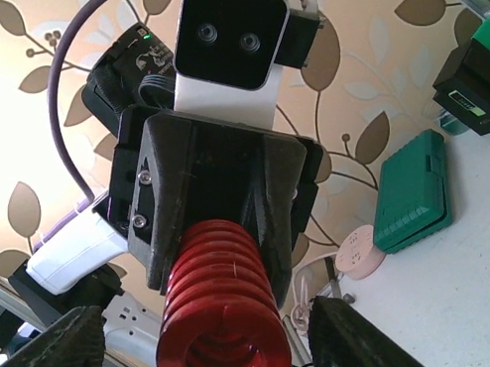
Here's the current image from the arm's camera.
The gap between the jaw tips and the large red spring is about 1 centimeter.
